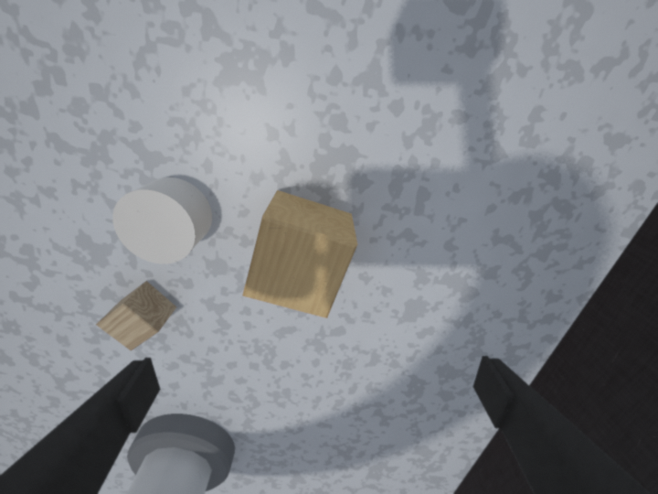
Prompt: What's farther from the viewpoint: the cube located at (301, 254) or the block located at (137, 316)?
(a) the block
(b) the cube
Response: a

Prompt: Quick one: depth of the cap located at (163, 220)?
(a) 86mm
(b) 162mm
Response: b

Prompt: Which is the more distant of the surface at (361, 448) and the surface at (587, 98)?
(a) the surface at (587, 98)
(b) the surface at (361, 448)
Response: b

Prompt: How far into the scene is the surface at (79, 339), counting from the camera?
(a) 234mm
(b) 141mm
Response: a

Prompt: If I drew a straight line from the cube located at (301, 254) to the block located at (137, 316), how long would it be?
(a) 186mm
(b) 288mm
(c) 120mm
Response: c

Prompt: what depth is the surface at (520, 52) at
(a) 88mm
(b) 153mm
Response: b

